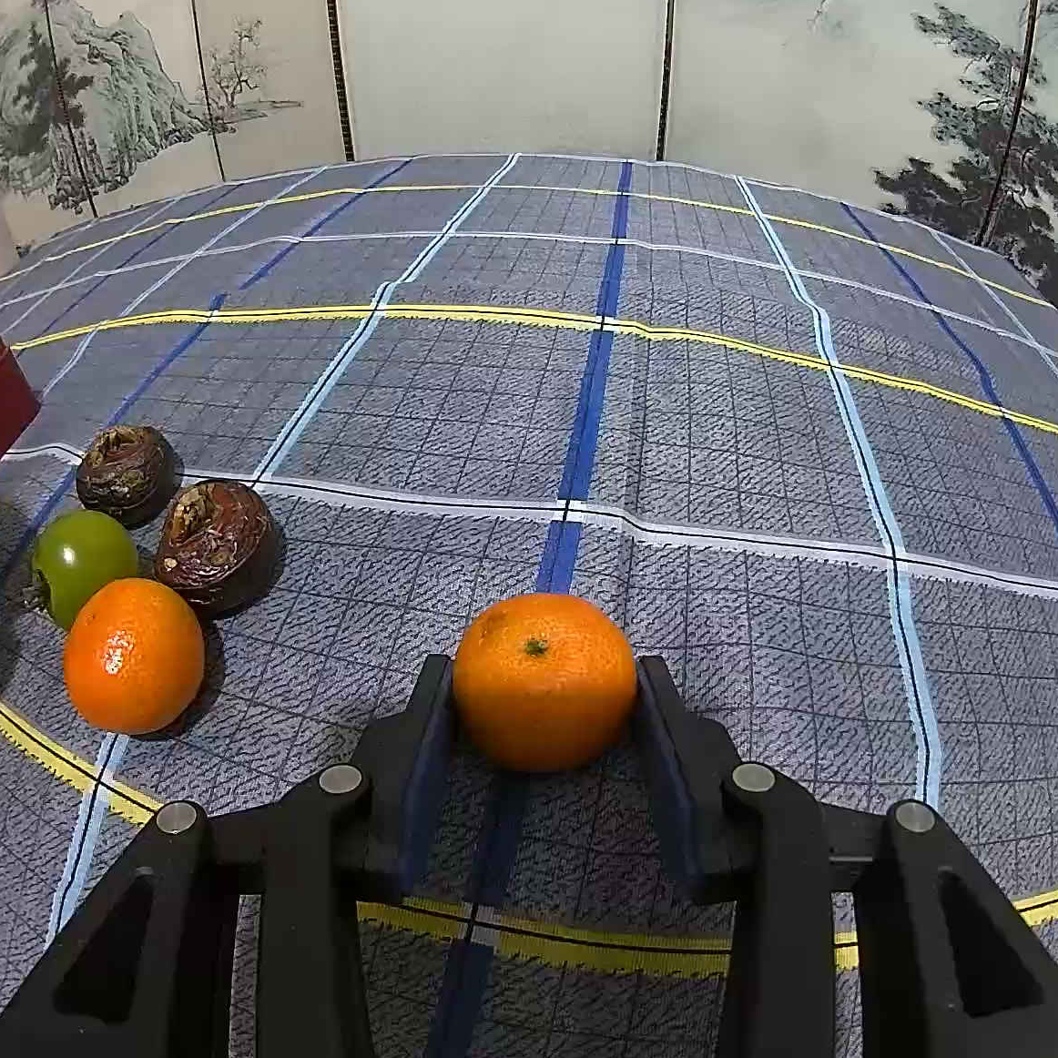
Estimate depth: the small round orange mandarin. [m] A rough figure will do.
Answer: 0.10 m.
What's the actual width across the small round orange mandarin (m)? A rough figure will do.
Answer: 0.04 m.
